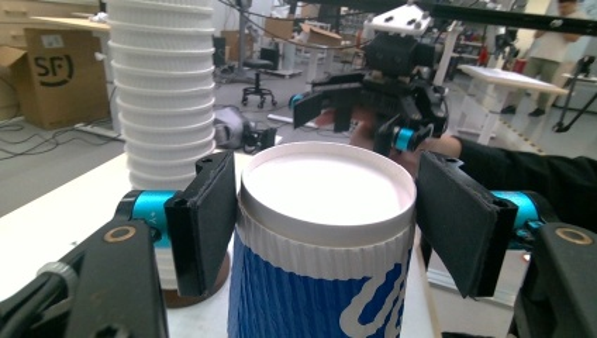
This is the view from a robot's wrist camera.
<question>Between the point at [368, 21] and the point at [107, 119], which is nearer the lens? Answer in JSON.</question>
<answer>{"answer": "point at [368, 21]"}</answer>
<question>What's the z-distance of the point at [376, 192] from the camera (meters)? Answer in JSON.</question>
<answer>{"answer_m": 0.10}</answer>
<question>How much more distant than the point at [93, 140] is the point at [316, 59] (meters)? Answer in JSON.</question>
<answer>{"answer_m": 0.72}</answer>
<question>Along the viewing direction, how far away is the point at [71, 204] (meters)? Answer in JSON.</question>
<answer>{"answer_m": 0.44}</answer>
